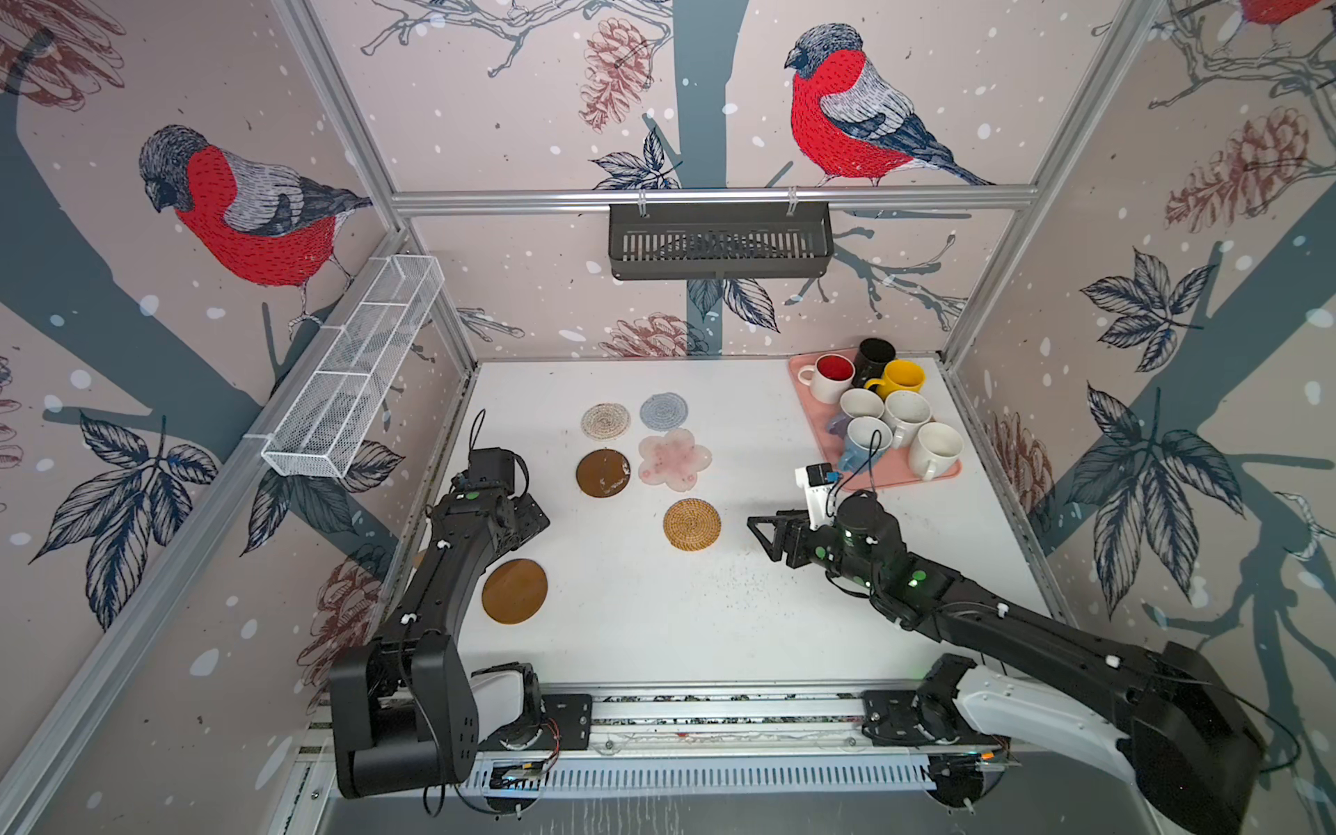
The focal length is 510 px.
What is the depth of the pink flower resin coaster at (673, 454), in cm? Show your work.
Endpoints: (639, 446), (707, 463)
Physical span ≈ 14.8 cm
Apparent span = √((707 - 639)² + (463 - 446)²) = 70 px
Depth = focal length × physical span / apparent span = 510 × 14.8 / 70 = 107.8 cm
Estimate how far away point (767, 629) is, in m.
0.843
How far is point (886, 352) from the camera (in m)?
1.114
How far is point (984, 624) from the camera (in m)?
0.533
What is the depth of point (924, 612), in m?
0.576
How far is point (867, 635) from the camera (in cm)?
83.3
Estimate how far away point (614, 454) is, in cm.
104.8
